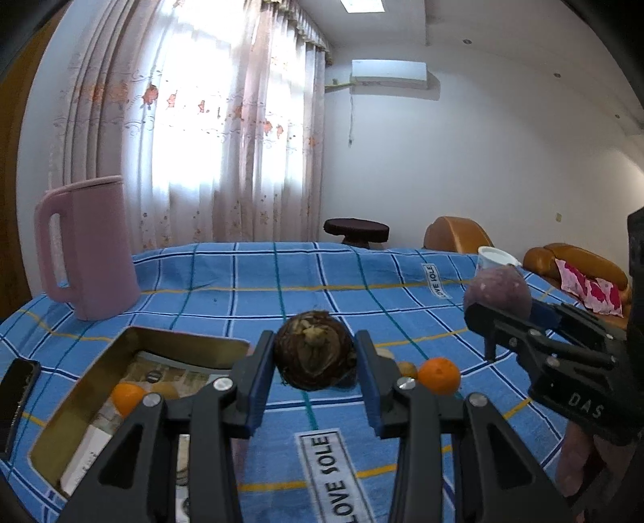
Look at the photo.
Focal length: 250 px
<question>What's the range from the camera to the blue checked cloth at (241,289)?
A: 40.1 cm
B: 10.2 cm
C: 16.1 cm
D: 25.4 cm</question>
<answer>A: 40.1 cm</answer>
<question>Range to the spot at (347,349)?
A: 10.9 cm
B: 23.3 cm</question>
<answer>A: 10.9 cm</answer>
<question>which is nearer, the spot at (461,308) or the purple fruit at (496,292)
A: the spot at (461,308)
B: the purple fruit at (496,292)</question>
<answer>B: the purple fruit at (496,292)</answer>
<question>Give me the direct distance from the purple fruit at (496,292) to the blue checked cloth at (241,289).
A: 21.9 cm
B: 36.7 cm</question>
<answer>B: 36.7 cm</answer>
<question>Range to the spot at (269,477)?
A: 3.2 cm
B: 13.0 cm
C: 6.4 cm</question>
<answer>B: 13.0 cm</answer>
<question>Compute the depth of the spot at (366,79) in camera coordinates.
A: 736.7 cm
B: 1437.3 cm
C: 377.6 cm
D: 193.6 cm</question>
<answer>D: 193.6 cm</answer>
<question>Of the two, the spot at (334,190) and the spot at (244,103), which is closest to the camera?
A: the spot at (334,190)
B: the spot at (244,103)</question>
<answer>B: the spot at (244,103)</answer>
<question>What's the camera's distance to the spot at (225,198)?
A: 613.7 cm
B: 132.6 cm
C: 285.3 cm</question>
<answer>B: 132.6 cm</answer>
